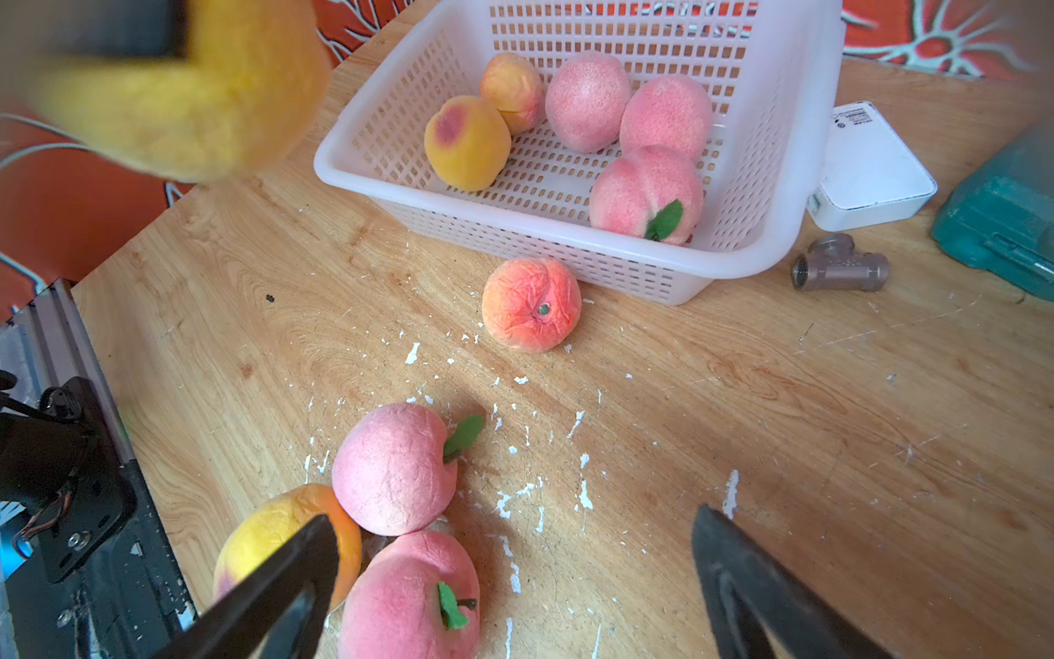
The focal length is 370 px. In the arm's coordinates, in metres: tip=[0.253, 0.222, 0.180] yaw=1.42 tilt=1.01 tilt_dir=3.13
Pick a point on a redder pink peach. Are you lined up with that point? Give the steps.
Redder pink peach: pixel (532, 296)
Going straight down, the gripper lands at: (572, 546)
Error right in the image ≈ -0.012 m
Error up in the image ≈ 0.136 m
Image right, in the arm's axes = (cos(yaw), sin(yaw)) = (cos(1.42), sin(1.42)) = (0.150, 0.989)
Image up, in the arm's axes = (-sin(yaw), cos(yaw)) = (-0.989, 0.150)
Move = error right · image right + error up · image up = -0.012 · (0.150, 0.989) + 0.136 · (-0.989, 0.150) = (-0.136, 0.009) m
Target = tip + move = (0.253, 0.222) + (-0.136, 0.009) = (0.117, 0.231) m
Distance to move = √((-0.136)² + 0.009²) = 0.136 m
Lined up (within 0.02 m)? 0.136 ≥ 0.02, so no
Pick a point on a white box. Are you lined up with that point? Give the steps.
White box: pixel (876, 184)
Going straight down, the gripper lands at: (572, 546)
Error right in the image ≈ 0.245 m
Error up in the image ≈ 0.221 m
Image right, in the arm's axes = (cos(yaw), sin(yaw)) = (cos(1.42), sin(1.42)) = (0.150, 0.989)
Image up, in the arm's axes = (-sin(yaw), cos(yaw)) = (-0.989, 0.150)
Move = error right · image right + error up · image up = 0.245 · (0.150, 0.989) + 0.221 · (-0.989, 0.150) = (-0.182, 0.275) m
Target = tip + move = (0.253, 0.222) + (-0.182, 0.275) = (0.071, 0.497) m
Distance to move = √((-0.182)² + 0.275²) = 0.330 m
Lined up (within 0.02 m)? 0.330 ≥ 0.02, so no
